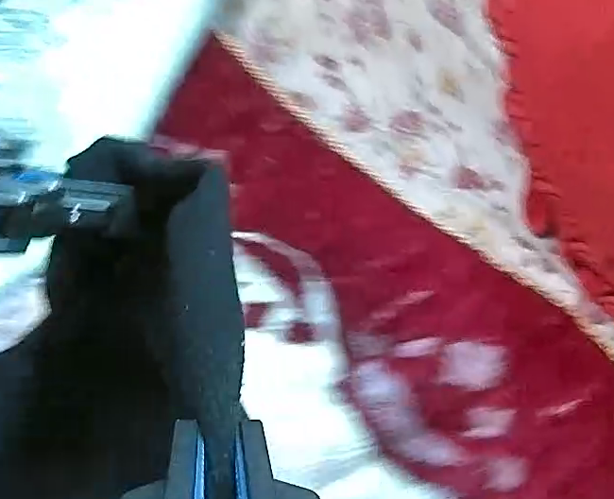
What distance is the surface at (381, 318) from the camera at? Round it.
It's about 29 cm away.
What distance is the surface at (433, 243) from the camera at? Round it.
It's about 34 cm away.
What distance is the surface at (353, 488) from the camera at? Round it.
It's about 22 cm away.
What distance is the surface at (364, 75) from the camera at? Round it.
It's about 52 cm away.
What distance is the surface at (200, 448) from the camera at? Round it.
It's about 11 cm away.
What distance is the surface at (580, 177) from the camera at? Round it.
It's about 31 cm away.
